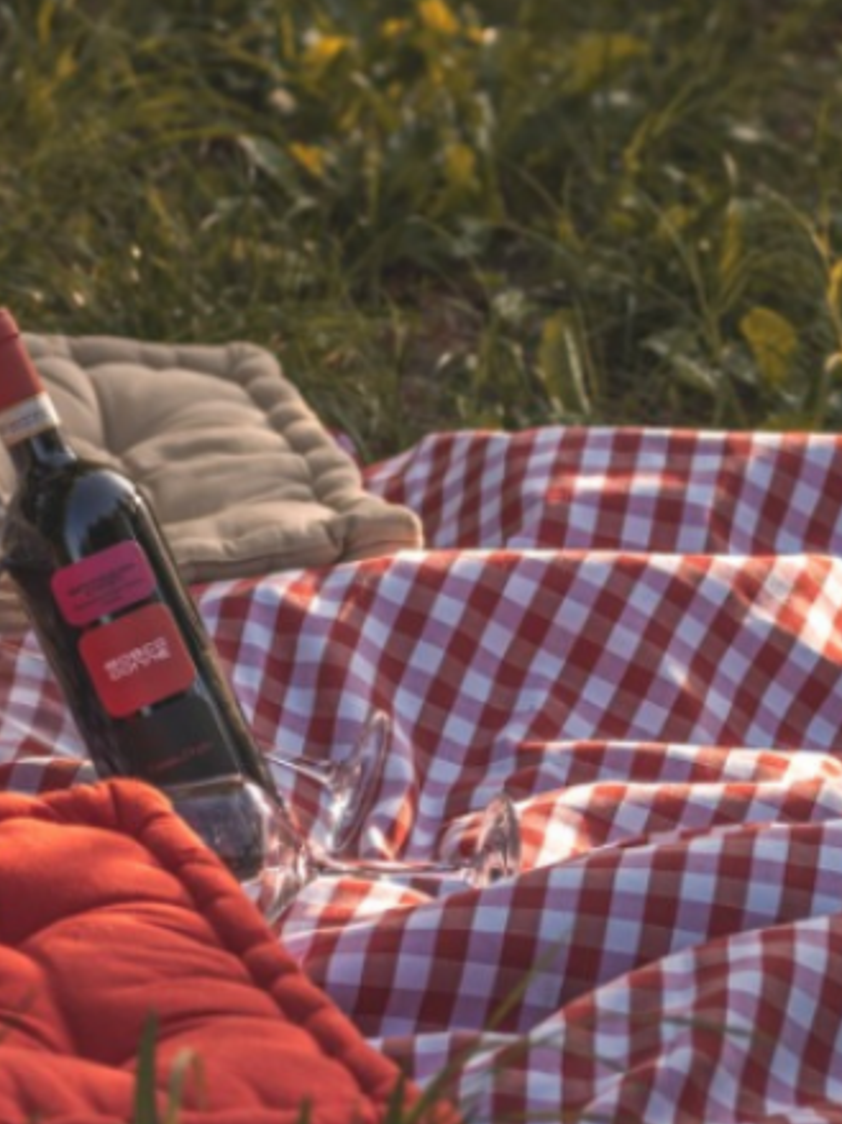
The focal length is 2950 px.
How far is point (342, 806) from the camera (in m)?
2.71
